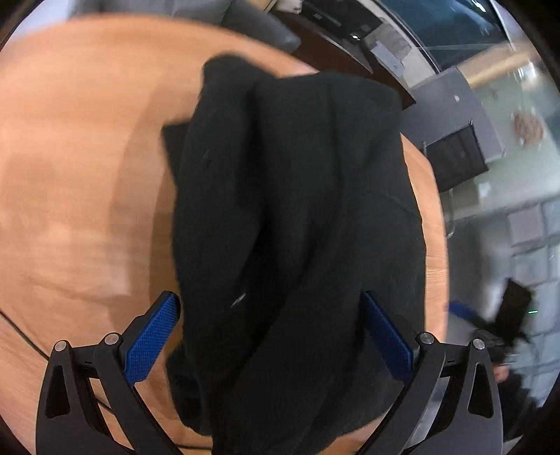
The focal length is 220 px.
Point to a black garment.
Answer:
(290,224)

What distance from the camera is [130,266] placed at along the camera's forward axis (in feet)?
0.395

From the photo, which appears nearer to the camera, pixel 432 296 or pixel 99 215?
pixel 99 215

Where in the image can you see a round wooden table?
[77,167]

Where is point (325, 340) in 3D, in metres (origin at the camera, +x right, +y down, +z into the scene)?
(0.025, 0.052, 0.092)

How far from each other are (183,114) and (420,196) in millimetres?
446

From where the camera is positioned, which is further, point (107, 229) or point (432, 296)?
point (432, 296)

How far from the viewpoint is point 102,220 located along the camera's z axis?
114 millimetres

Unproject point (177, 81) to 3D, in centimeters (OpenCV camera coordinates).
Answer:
(-9.6, -14.8, 16.1)

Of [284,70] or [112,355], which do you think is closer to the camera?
[112,355]

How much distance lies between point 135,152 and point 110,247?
2.93 inches

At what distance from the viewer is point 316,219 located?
0.381ft

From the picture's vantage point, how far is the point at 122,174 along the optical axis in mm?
126

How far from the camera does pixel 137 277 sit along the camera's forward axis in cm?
12.2

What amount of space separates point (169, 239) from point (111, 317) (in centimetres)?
7.1

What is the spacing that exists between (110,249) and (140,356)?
0.088 m

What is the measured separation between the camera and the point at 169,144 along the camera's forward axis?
150 millimetres

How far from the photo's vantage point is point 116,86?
0.412 ft

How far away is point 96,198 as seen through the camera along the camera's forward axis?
0.113 metres
